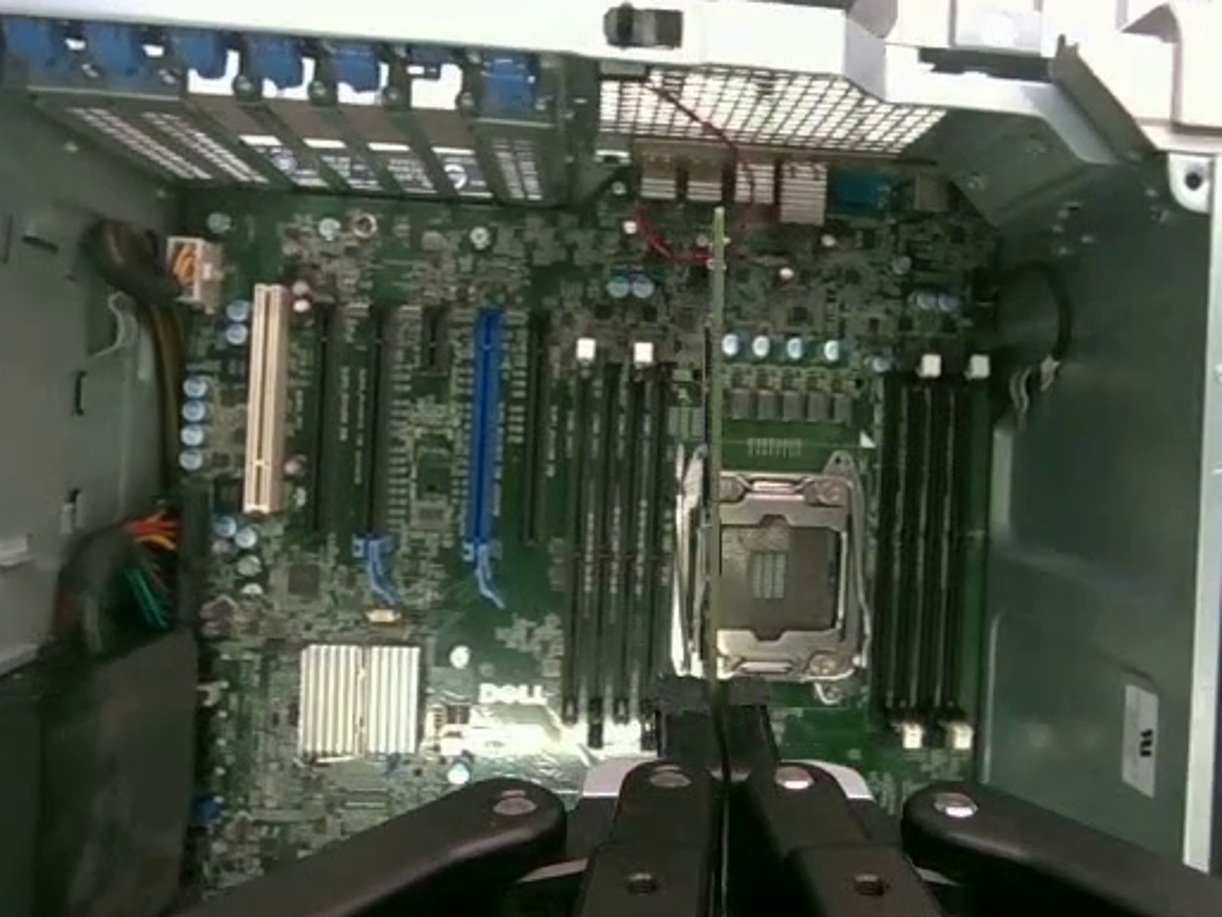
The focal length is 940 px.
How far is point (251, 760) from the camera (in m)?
0.36
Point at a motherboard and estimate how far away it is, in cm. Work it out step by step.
Location: (460, 410)
Endpoints: (208, 540), (984, 511)
Span in pixels = √((984 − 208)² + (540 − 511)²) = 777 px
Real span ≈ 30.8 cm
Distance = focal length × real span ÷ span in pixels = 940 × 30.8 ÷ 777 = 37.3 cm
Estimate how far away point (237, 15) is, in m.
0.22
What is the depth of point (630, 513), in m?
0.37
